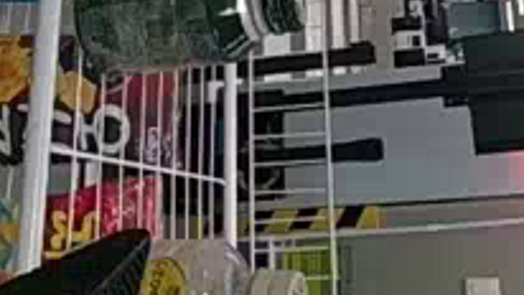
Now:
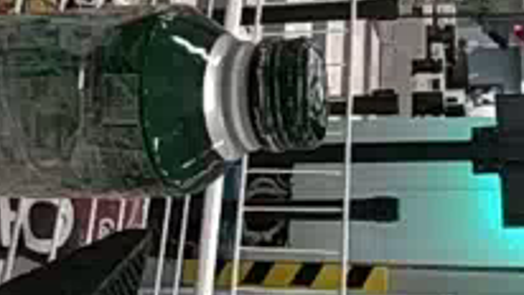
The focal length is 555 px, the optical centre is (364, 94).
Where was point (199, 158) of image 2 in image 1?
[239, 40]
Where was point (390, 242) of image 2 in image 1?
[378, 179]
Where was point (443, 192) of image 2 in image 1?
[420, 127]
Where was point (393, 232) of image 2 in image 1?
[379, 169]
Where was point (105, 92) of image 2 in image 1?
[188, 3]
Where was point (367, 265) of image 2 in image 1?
[358, 206]
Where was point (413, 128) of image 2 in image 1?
[390, 75]
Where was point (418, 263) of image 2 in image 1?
[405, 199]
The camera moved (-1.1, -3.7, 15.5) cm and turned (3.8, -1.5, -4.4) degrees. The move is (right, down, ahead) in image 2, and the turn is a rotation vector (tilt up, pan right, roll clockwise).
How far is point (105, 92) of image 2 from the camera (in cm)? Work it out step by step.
Same point in image 1: (188, 3)
Lens distortion: small
With the camera's turn undone = (188, 3) rotated by (-3.8, 1.5, 4.4) degrees = (211, 29)
Shift in x = 211 - 105 = 106 px
Pixels from centre = 211 - 364 = -153 px
Depth = (focal length × move right - pixels from centre × move ahead) / shift = (555 × (-1.1) - (-153) × 15.5) / 106 = (-610.5 - (-2371.5)) / 106 = 1761 / 106 = 16.6 cm
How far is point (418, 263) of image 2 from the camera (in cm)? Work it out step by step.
Same point in image 1: (405, 199)
Lens distortion: small
With the camera's turn undone = (405, 199) rotated by (-3.8, 1.5, 4.4) degrees = (411, 241)
Shift in y = 241 - 263 = -22 px
Pixels from centre = 241 - 94 = 147 px
Depth = (focal length × move down - pixels from centre × move ahead) / shift = (555 × (-3.7) - 147 × 15.5) / (-22) = (-2053.5 - 2278.5) / (-22) = -4332 / (-22) = 196.9 cm
